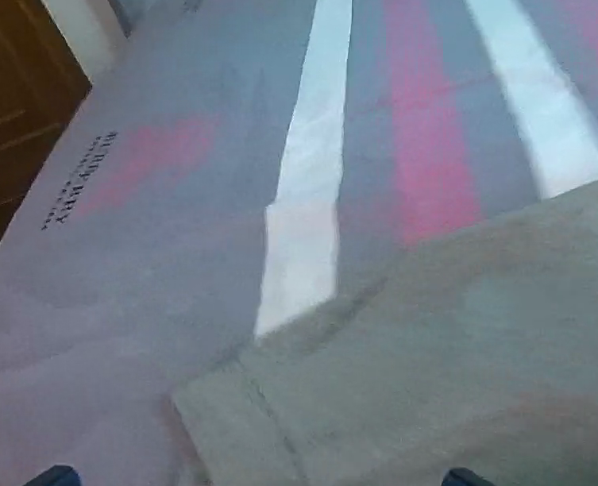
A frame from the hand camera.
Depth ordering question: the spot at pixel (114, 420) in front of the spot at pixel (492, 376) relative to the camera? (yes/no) no
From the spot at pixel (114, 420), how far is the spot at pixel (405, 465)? 20 cm
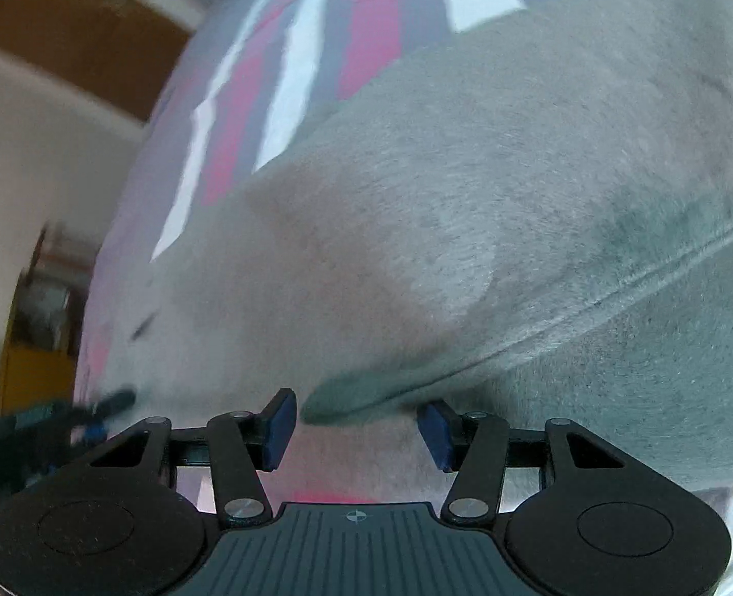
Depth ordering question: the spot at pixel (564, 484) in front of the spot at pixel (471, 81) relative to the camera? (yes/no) yes
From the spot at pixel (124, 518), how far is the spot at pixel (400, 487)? 10 cm
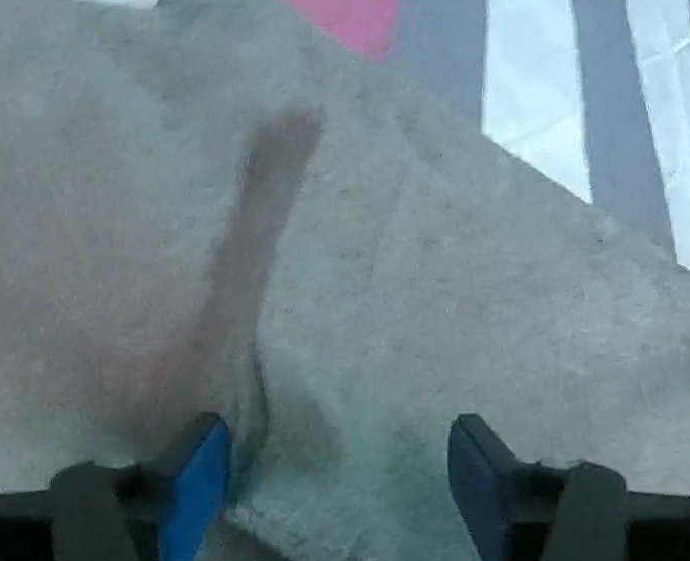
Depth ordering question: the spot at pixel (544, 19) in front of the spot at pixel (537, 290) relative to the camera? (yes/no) no
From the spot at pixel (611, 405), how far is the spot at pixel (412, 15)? 21 cm
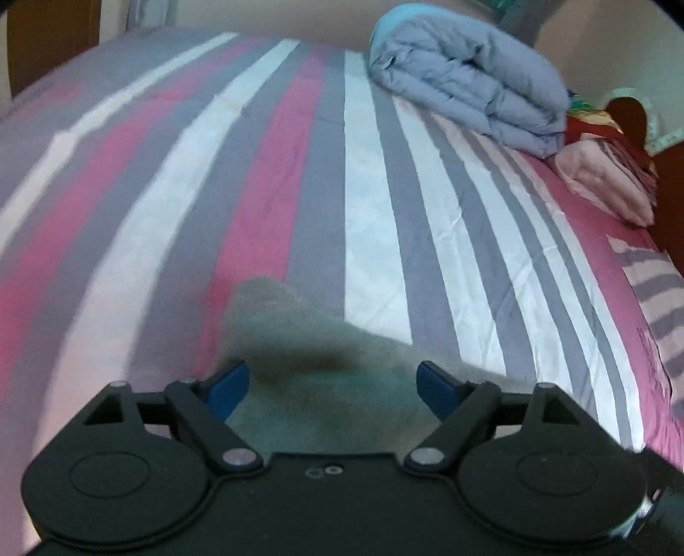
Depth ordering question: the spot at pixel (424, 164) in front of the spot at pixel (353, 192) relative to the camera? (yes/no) no
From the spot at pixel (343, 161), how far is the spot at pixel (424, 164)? 14 cm
